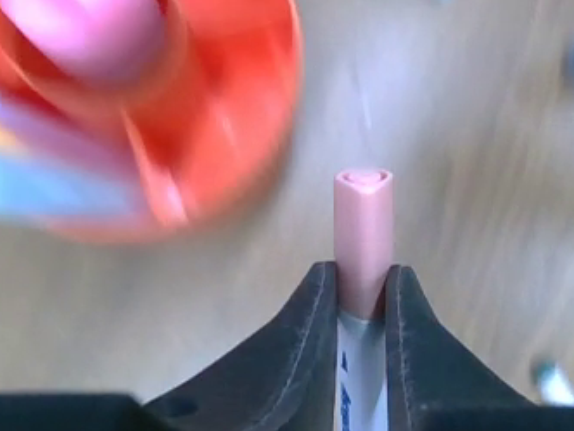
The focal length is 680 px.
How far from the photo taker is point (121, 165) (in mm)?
295

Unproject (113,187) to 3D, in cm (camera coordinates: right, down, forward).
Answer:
(-6.8, -1.1, 28.5)

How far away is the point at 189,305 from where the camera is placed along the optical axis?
35.6 centimetres

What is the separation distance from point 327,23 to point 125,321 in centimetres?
18.9

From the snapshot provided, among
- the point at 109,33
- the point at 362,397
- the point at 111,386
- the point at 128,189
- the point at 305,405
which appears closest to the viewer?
the point at 305,405

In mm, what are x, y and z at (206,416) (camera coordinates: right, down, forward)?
(-8, 21, 73)

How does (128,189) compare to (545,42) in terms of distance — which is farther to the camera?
(545,42)

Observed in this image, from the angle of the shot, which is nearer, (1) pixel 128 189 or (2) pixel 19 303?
(1) pixel 128 189

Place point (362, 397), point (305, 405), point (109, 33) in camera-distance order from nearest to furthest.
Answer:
point (305, 405), point (362, 397), point (109, 33)

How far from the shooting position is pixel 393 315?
0.363 ft

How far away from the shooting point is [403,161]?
1.187ft

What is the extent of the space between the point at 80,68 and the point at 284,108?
0.08 m

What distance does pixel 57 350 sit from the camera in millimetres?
356

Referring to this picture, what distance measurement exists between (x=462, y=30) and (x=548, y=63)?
2.09 inches

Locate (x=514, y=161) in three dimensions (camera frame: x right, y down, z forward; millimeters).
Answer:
(125, -30, 360)

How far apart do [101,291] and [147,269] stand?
0.03 meters

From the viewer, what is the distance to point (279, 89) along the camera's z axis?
30.2 cm

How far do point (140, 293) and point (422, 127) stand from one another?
171 mm

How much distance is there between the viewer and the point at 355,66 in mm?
369

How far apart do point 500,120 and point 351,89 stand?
0.277 ft

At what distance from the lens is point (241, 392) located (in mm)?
82

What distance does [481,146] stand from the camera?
361 millimetres

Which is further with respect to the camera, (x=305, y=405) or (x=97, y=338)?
(x=97, y=338)
